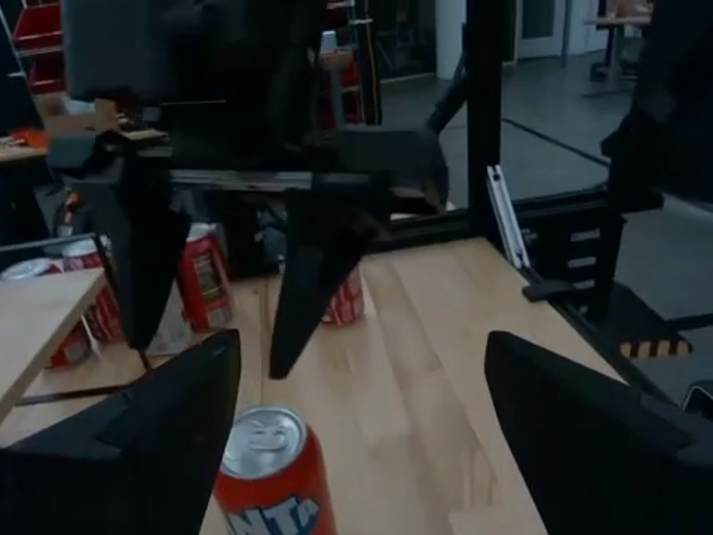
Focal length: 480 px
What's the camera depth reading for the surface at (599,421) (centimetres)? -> The depth is 7 cm.
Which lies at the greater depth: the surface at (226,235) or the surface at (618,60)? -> The surface at (618,60) is farther.
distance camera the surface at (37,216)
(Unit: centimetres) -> 284 cm from the camera.
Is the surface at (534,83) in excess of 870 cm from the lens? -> No
